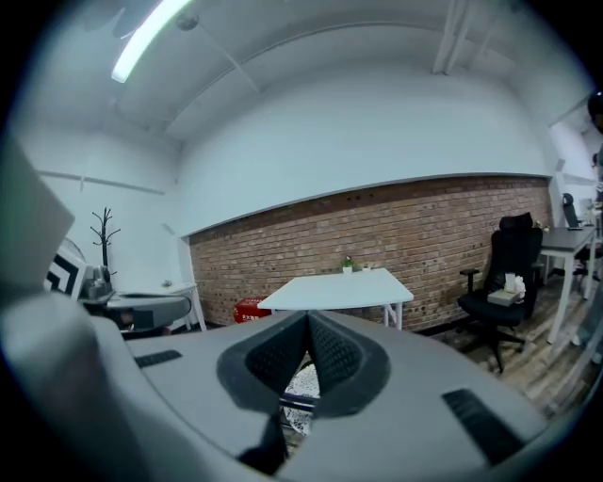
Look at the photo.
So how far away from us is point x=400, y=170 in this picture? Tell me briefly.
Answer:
From the lens, point x=400, y=170 is about 920 mm away.
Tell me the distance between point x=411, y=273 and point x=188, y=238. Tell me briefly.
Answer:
Point x=188, y=238 lies at a distance from point x=411, y=273 of about 2888 mm.
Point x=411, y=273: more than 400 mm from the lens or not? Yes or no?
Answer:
Yes
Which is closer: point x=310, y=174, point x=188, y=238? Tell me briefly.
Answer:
Depth-wise, of point x=310, y=174 and point x=188, y=238, the nearer is point x=310, y=174.
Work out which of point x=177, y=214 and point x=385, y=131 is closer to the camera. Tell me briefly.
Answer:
Looking at point x=177, y=214 and point x=385, y=131, the camera sits closer to point x=385, y=131.
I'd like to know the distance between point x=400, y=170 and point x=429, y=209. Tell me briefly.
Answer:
The real-world distance between point x=400, y=170 and point x=429, y=209 is approximately 420 mm.
